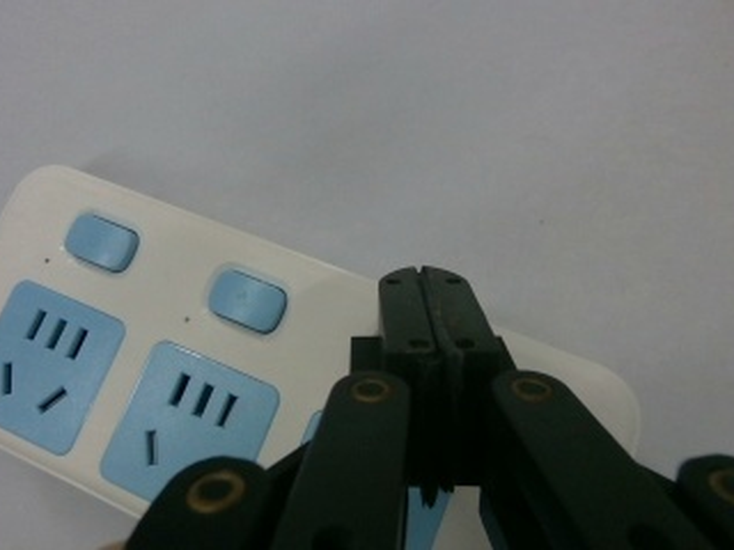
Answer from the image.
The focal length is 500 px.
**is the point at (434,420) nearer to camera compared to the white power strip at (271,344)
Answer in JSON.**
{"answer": true}

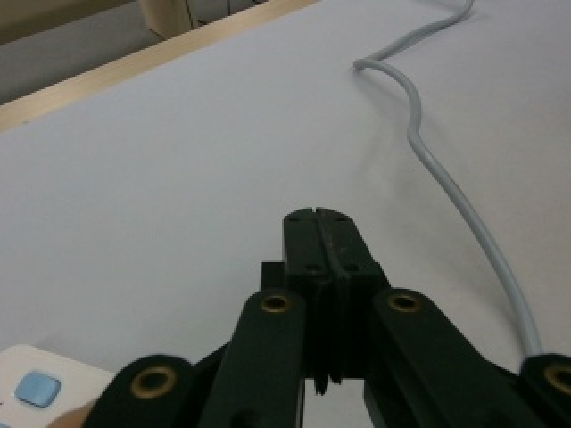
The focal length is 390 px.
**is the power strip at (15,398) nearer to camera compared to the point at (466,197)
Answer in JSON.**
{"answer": true}

